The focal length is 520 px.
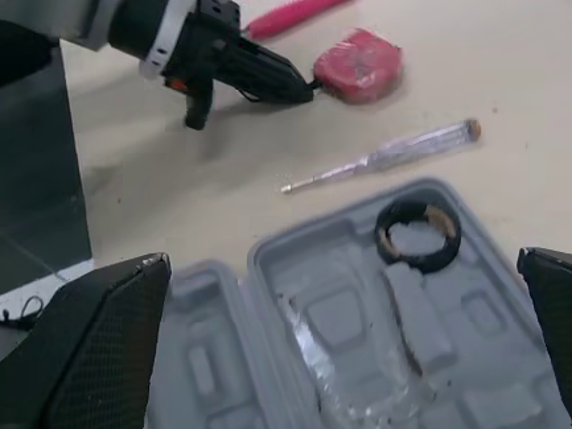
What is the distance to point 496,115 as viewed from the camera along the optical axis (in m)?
0.346

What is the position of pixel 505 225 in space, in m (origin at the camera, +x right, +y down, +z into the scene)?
(0.124, 0.006, 0.289)

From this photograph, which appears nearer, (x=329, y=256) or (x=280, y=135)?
(x=329, y=256)

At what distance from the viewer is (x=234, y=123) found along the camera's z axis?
0.383 meters

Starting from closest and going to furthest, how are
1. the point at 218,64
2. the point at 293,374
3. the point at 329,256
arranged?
the point at 293,374, the point at 329,256, the point at 218,64

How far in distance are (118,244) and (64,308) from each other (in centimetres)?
26.6

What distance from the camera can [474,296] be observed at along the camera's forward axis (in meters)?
0.255

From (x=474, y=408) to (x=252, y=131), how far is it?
234 millimetres

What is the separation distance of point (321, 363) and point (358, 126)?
0.178 m

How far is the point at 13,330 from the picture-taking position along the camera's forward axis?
1.320ft

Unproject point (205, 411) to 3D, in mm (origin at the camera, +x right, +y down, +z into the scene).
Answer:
(-38, 93, 243)

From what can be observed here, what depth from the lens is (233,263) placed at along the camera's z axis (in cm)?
30.3

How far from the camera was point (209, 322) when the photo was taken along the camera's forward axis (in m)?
0.272

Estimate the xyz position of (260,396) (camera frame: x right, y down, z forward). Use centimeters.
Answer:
(-1.2, 8.4, 23.7)

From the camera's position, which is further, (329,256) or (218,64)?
(218,64)

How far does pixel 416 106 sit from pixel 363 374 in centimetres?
20.3

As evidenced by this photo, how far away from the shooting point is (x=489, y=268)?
262mm

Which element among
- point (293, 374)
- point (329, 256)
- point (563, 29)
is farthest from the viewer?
point (563, 29)

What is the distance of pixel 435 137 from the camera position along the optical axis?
1.100 ft

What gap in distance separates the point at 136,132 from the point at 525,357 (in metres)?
0.304

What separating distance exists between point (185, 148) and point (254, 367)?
185mm

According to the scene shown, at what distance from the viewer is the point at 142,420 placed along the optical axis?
8.4 centimetres
